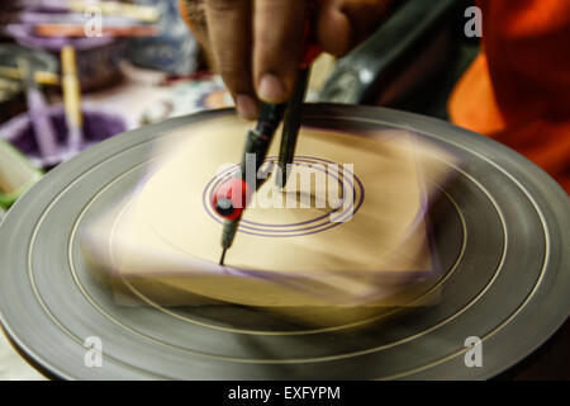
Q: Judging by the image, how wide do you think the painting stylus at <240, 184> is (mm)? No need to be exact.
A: 13mm
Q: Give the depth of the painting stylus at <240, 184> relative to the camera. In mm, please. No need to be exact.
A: 431mm
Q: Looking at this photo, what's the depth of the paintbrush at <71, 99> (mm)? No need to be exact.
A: 832mm
